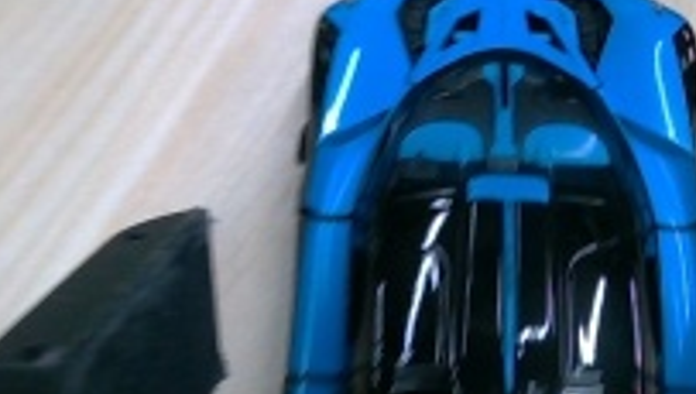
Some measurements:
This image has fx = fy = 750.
Operator: From the camera's viewpoint, is the surface at <577, 378> closer in than the surface at <1, 131>?
Robot: yes
Operator: Can you tell how far the surface at <382, 334> is from the camera (centimetres)?
Robot: 10.1 centimetres
Operator: Camera-to-surface at <488, 248> range (centimetres)?
Robot: 10.1 centimetres
Operator: What distance is the surface at <378, 289> from the camera at (centimetres)?
Robot: 10.4 centimetres
